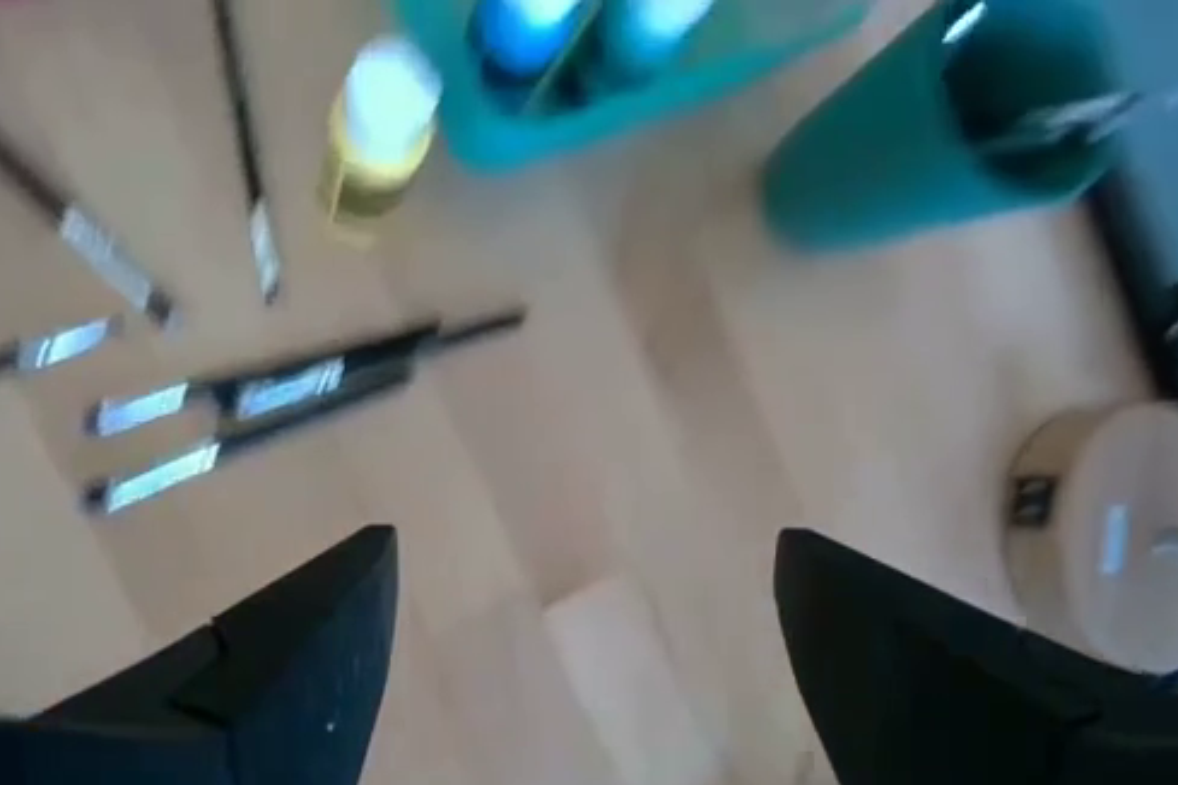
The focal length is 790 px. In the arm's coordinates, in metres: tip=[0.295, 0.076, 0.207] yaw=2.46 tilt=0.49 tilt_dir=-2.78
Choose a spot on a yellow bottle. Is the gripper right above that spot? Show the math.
Yellow bottle: pixel (389, 99)
Spot straight below the gripper: (406, 505)
Error right in the picture ~ -0.018 m
Error up in the picture ~ 0.123 m
Picture right, in the arm's axes = (cos(yaw), sin(yaw)) = (cos(2.46), sin(2.46)) = (-0.777, 0.630)
Picture up, in the arm's axes = (-sin(yaw), cos(yaw)) = (-0.630, -0.777)
Move = error right * picture right + error up * picture up = -0.018 * (-0.777, 0.630) + 0.123 * (-0.630, -0.777) = (-0.064, -0.107) m
Goal = tip + move = (0.295, 0.076) + (-0.064, -0.107) = (0.231, -0.031) m
Distance to move = sqrt((-0.064)**2 + (-0.107)**2) = 0.125 m
Lined up (within 0.02 m)? 0.125 >= 0.02, so no
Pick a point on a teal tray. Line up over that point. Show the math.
Teal tray: pixel (714, 73)
Spot straight below the gripper: (406, 505)
Error right in the picture ~ 0.115 m
Error up in the picture ~ 0.176 m
Picture right, in the arm's axes = (cos(yaw), sin(yaw)) = (cos(2.46), sin(2.46)) = (-0.777, 0.630)
Picture up, in the arm's axes = (-sin(yaw), cos(yaw)) = (-0.630, -0.777)
Move = error right * picture right + error up * picture up = 0.115 * (-0.777, 0.630) + 0.176 * (-0.630, -0.777) = (-0.200, -0.064) m
Goal = tip + move = (0.295, 0.076) + (-0.200, -0.064) = (0.095, 0.012) m
Distance to move = sqrt((-0.200)**2 + (-0.064)**2) = 0.210 m
Lined up before the move (within 0.02 m)? 0.210 >= 0.02, so no
